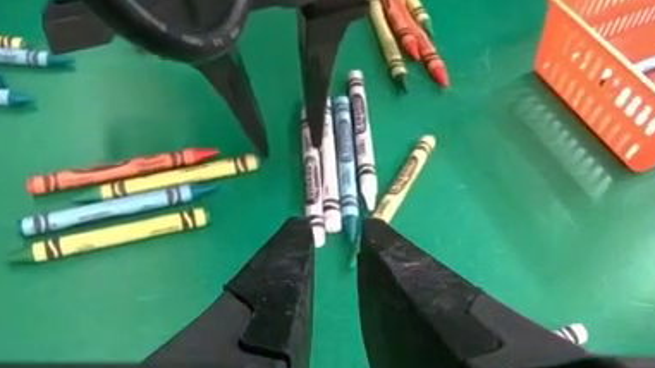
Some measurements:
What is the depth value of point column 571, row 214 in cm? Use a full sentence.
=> Measured from the camera, point column 571, row 214 is 30.4 cm away.
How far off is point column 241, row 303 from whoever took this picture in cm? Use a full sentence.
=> The camera is separated from point column 241, row 303 by 7.1 cm.
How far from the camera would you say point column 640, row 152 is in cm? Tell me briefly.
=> The depth of point column 640, row 152 is 31.1 cm.
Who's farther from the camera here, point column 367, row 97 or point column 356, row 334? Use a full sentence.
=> For point column 367, row 97 versus point column 356, row 334, the deeper object is point column 367, row 97.
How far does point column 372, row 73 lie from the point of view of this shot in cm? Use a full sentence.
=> From the lens, point column 372, row 73 is about 34.1 cm away.
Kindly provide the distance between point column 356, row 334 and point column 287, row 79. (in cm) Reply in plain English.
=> Straight-line distance, point column 356, row 334 to point column 287, row 79: 15.4 cm.
